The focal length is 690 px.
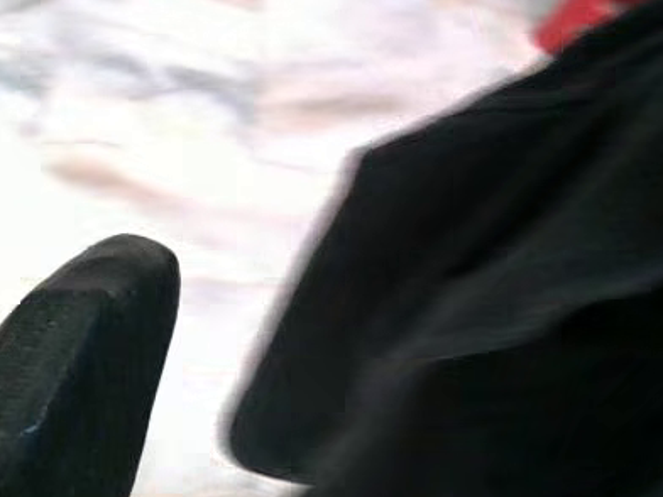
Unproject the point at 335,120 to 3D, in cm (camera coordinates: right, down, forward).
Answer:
(0.8, -19.2, 101.8)

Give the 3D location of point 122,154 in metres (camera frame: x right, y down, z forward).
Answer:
(-0.270, -0.122, 0.892)

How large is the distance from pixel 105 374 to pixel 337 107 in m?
0.989

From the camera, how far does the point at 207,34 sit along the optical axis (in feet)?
3.383

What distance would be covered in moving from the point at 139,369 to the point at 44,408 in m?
0.023

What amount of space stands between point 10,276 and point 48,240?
2.29 inches

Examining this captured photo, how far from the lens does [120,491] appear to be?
0.261 feet

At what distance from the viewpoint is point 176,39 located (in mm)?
1008

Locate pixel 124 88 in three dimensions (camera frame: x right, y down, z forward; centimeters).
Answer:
(-28.4, -22.0, 94.1)

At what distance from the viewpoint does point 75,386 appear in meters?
0.063

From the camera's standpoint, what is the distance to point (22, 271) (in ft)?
2.599

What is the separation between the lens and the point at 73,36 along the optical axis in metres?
0.960

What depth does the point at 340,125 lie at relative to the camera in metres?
1.016

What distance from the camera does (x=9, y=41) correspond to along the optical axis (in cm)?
92.9

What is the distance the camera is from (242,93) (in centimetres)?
99.3

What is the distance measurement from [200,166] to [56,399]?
876 mm

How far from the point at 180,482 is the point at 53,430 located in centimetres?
71.9
